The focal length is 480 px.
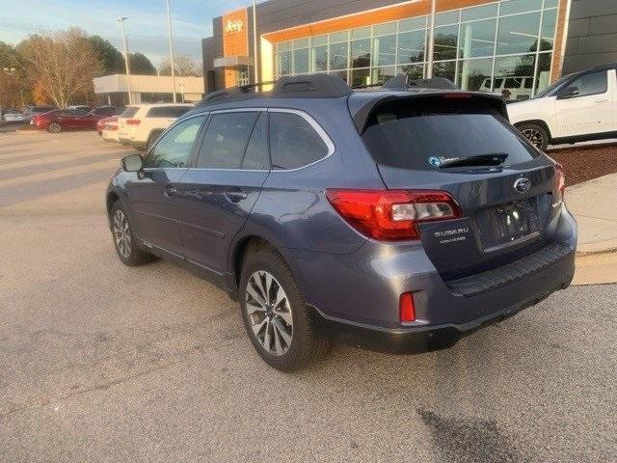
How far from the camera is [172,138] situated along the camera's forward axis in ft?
14.3

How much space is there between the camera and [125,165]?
14.9 feet

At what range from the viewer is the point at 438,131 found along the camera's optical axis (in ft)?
9.02

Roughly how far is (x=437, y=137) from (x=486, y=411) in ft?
5.10

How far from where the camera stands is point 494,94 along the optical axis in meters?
3.23

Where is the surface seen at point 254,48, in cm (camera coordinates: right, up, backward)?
(-360, 1209, -3164)

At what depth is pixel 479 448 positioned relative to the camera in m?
2.37

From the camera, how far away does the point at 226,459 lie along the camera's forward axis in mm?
2342

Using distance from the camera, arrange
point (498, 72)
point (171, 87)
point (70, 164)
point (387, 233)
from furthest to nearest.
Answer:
1. point (171, 87)
2. point (498, 72)
3. point (70, 164)
4. point (387, 233)

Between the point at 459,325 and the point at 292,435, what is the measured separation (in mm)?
1037

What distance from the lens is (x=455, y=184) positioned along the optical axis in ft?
7.95

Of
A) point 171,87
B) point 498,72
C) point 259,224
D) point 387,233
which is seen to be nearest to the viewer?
point 387,233

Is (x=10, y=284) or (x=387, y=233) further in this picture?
(x=10, y=284)

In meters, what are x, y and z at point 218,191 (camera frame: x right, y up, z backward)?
(-0.64, 0.28, -3.37)

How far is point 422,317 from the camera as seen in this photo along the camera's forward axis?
7.69ft

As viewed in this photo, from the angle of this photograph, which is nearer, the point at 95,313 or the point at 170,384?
the point at 170,384

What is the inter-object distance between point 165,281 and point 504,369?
126 inches

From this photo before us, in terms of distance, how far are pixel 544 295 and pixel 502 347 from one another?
65 centimetres

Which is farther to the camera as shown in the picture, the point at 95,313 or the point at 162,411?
the point at 95,313

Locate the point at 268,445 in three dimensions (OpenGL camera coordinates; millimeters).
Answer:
(-204, -1087, -2434)

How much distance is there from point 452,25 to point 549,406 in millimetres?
20997

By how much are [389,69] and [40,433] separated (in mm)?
23663

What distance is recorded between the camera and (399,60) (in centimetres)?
2311
